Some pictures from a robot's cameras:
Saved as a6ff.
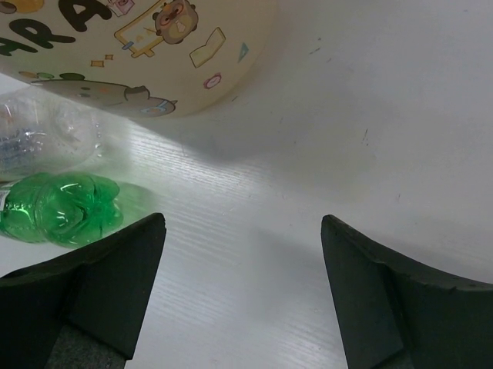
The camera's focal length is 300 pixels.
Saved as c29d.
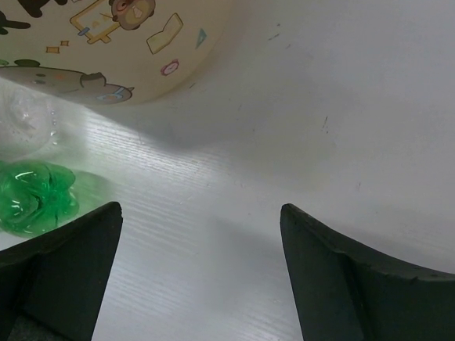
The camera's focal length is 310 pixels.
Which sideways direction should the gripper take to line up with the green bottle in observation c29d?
left

